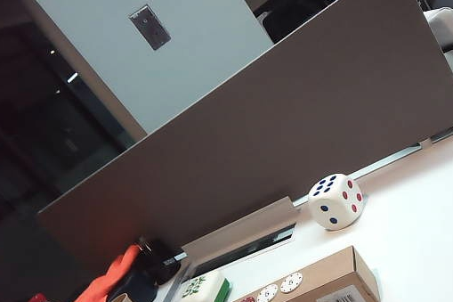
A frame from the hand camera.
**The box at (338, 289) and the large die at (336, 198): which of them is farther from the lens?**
The large die.

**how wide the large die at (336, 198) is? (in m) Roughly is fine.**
0.10 meters.

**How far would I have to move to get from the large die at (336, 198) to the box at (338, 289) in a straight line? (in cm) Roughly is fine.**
23 centimeters.

